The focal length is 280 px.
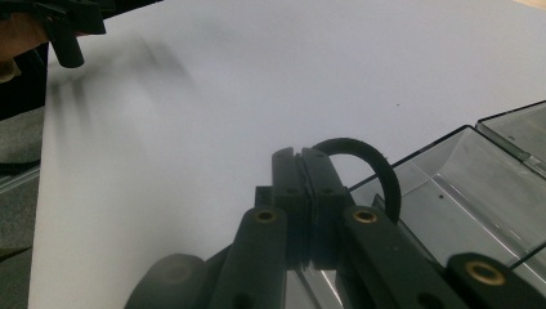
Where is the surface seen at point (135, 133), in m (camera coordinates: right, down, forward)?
(-0.124, -0.019, 0.253)

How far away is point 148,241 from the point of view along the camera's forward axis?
0.604 ft

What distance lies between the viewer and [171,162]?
225 mm

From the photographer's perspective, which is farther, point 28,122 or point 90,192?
point 28,122

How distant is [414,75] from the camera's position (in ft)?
0.813

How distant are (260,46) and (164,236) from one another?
224mm

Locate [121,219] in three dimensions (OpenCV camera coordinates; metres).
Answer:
(-0.107, 0.046, 0.198)

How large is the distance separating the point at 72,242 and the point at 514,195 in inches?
10.69

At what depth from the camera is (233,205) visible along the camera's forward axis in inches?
7.55

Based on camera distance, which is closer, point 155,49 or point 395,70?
point 395,70

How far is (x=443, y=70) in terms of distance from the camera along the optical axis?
247 millimetres

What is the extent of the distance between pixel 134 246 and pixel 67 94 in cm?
22.5

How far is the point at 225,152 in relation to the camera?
8.77 inches

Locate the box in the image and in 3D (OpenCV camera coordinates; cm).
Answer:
(470, 187), at (11.9, 2.0, 16.7)

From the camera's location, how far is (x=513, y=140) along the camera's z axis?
0.190 m

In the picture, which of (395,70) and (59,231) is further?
(395,70)

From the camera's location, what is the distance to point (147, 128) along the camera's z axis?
25.5 centimetres

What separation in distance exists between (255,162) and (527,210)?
0.528 feet
